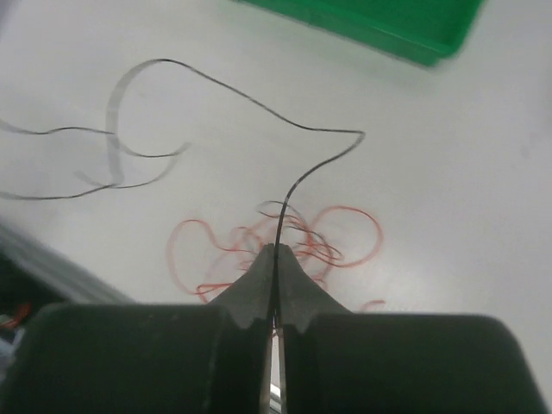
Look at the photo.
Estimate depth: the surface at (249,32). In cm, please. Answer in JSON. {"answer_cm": 47.1}
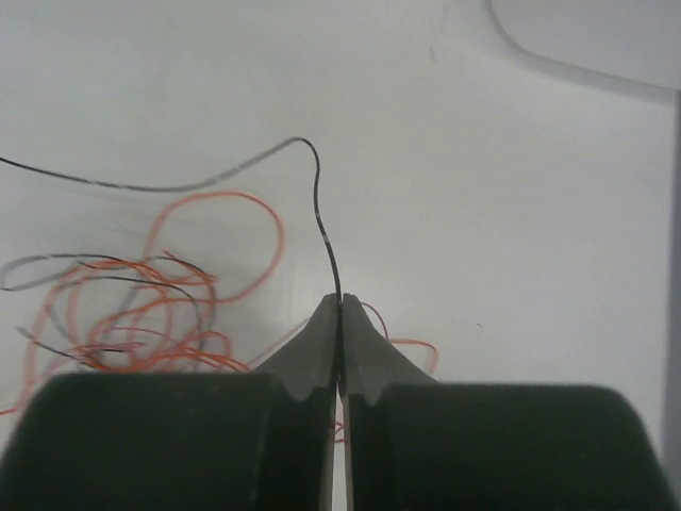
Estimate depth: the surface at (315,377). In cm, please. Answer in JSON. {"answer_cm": 7.9}
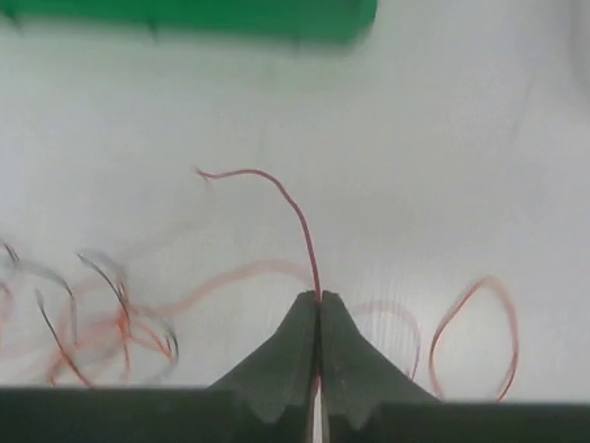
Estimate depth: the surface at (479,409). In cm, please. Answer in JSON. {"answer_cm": 3.2}
